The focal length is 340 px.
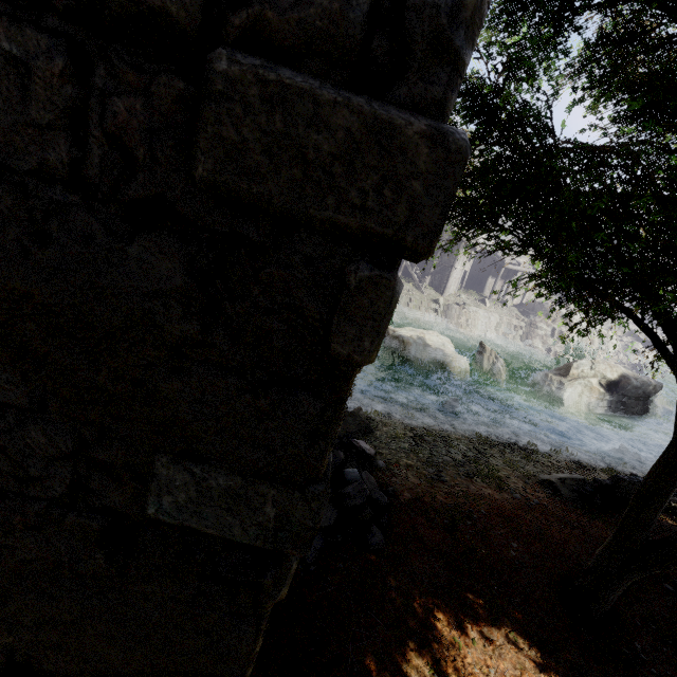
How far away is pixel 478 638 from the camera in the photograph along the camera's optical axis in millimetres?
4922

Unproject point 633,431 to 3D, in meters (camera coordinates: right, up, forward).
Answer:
(18.10, -5.69, 20.80)

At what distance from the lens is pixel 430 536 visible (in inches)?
255

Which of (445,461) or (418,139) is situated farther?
(445,461)

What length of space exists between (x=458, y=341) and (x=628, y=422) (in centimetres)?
1279

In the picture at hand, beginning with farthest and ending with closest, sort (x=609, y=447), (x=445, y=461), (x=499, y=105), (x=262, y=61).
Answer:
(x=609, y=447) > (x=445, y=461) > (x=499, y=105) > (x=262, y=61)

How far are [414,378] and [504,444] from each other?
744 centimetres

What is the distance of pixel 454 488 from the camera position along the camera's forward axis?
8.52 meters

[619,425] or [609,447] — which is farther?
[619,425]

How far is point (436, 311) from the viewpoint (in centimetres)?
3609

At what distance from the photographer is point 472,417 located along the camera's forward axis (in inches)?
618

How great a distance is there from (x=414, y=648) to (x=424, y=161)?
236 inches

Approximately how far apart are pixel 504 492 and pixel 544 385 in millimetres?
16948

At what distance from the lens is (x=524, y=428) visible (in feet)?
52.6

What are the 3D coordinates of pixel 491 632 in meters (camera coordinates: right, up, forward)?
(2.28, -4.38, 5.05)

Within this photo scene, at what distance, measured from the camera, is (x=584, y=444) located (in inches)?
642

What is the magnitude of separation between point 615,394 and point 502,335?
45.5ft

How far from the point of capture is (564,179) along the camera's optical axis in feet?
14.2

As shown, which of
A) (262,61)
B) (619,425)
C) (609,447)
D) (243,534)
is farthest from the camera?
(619,425)

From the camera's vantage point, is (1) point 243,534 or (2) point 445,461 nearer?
(1) point 243,534

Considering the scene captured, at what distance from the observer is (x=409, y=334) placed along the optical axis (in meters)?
23.4

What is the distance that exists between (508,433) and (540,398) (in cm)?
1039

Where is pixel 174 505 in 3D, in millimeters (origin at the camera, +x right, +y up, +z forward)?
(-655, -664, 1349)
